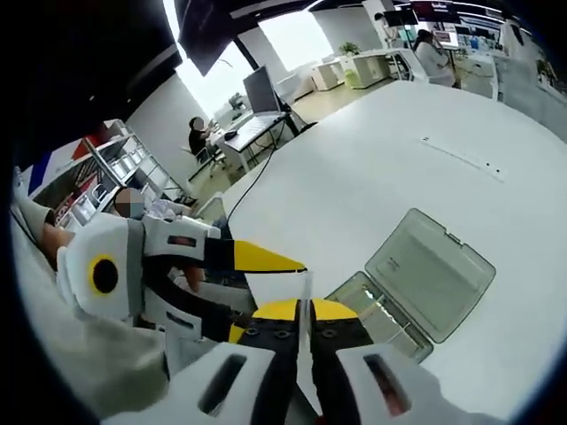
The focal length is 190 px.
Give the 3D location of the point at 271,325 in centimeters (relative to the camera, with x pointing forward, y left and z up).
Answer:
(7.3, 1.2, -4.9)

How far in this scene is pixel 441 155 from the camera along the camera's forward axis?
13.71 inches

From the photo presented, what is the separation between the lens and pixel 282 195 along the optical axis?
53.4 cm

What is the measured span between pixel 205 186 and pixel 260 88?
104.55 inches

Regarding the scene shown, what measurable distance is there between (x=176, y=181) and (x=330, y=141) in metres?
4.204

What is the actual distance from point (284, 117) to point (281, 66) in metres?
3.882

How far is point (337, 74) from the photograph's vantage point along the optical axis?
3.366 metres

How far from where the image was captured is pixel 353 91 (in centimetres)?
298.6

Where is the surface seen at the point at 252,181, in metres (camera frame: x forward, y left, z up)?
(0.684, 0.173, 0.132)

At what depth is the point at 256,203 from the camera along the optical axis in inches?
22.46

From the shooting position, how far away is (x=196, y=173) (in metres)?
3.729

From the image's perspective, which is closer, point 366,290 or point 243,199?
point 366,290

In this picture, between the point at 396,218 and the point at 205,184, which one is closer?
the point at 396,218

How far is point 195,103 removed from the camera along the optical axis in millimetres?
2926

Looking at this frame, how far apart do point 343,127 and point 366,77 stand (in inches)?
139.39

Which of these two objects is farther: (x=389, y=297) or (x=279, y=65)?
(x=279, y=65)

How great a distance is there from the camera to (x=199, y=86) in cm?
275.4
